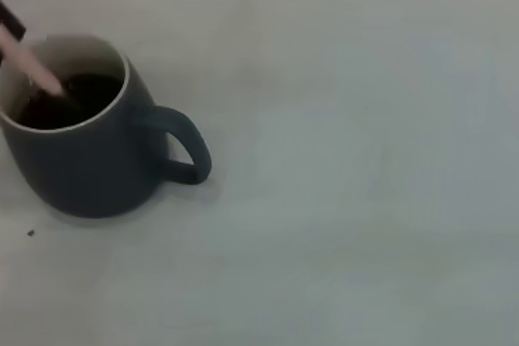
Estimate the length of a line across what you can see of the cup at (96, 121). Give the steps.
Physical size ~ 8.9 cm
Edge pixels: (13, 157), (152, 98)
Size in the image = sqrt((152 - 13)**2 + (157 - 98)**2) = 151 px
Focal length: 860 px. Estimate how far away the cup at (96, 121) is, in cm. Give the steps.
Distance from the camera = focal length * physical size / size in the image = 860 * 8.9 / 151 = 50.7 cm
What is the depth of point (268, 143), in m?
0.59
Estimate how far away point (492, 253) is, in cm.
55.0
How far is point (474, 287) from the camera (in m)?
0.54
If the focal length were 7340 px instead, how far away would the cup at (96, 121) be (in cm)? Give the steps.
Distance from the camera = focal length * physical size / size in the image = 7340 * 8.9 / 151 = 432.6 cm
